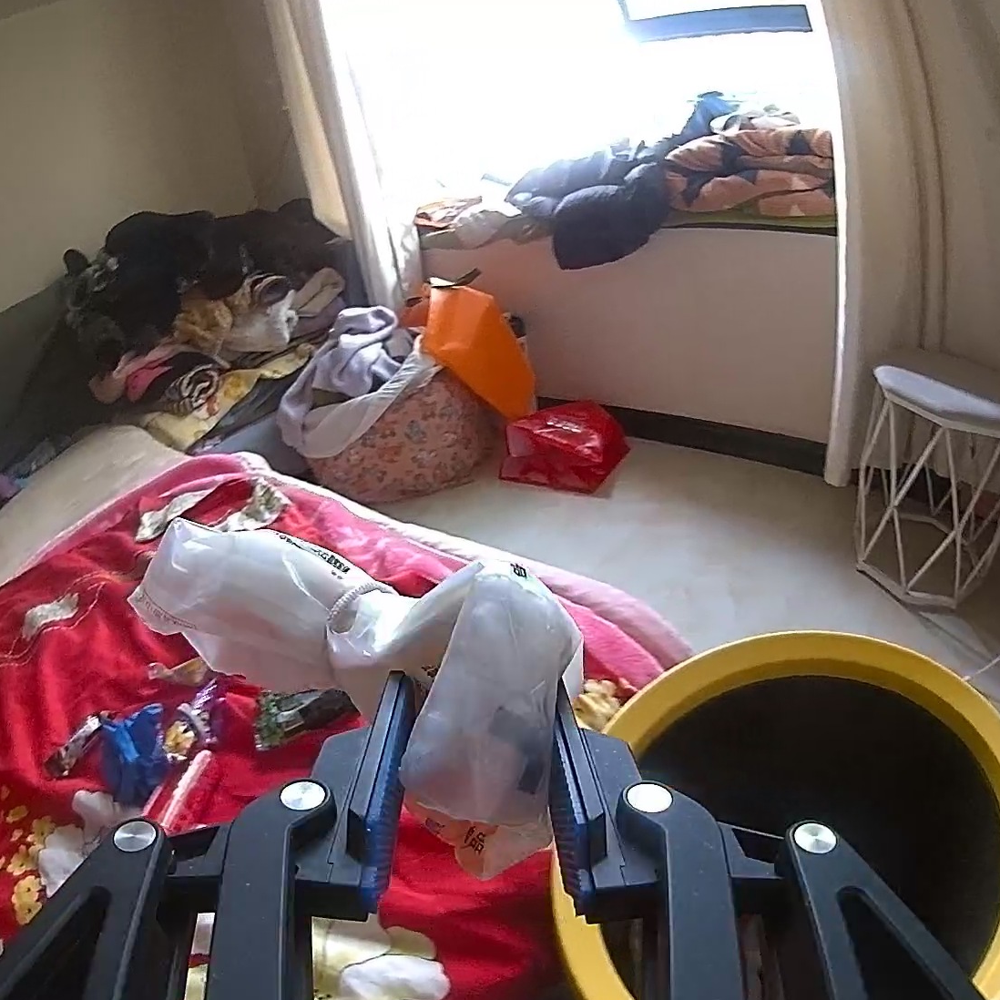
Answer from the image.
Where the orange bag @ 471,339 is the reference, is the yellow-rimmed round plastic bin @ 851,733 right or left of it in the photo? right
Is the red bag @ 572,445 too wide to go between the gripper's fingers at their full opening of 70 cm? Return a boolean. false
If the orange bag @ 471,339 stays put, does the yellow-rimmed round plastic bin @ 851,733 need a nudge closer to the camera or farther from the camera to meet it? farther
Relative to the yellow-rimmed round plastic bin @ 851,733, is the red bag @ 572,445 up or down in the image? up
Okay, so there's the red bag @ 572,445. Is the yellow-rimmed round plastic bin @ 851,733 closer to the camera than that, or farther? closer
